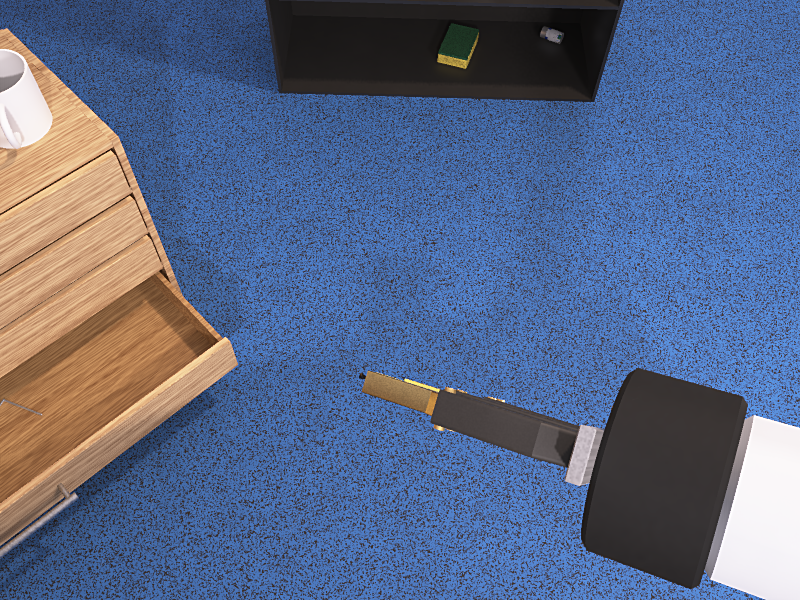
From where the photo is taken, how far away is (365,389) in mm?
337

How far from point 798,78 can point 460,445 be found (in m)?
1.21

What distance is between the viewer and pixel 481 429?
297 millimetres

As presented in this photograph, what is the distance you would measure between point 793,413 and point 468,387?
0.56 metres

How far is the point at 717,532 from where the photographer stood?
10.94 inches

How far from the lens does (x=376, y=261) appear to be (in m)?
1.53

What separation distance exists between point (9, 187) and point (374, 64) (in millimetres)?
1006

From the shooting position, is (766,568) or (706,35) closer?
(766,568)

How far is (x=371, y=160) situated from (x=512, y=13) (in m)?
0.55

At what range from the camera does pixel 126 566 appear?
4.014ft

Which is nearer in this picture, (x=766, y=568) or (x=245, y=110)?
(x=766, y=568)

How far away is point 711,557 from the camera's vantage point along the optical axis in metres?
0.28

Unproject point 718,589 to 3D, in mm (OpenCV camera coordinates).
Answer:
(489, 445, 1219)

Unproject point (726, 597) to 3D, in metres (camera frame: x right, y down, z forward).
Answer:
(0.499, 0.455, 1.213)

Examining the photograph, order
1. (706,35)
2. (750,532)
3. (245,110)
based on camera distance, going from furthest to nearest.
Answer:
(706,35) > (245,110) > (750,532)

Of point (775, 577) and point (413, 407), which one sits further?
point (413, 407)

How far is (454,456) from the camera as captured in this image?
132.7cm

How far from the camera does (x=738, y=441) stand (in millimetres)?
278

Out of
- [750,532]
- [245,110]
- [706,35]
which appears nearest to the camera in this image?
[750,532]

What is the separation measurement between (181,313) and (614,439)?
114.6 centimetres

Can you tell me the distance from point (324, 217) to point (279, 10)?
482 mm

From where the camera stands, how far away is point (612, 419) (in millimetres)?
291

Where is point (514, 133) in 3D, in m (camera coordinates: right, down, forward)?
(0.248, -0.361, 1.720)
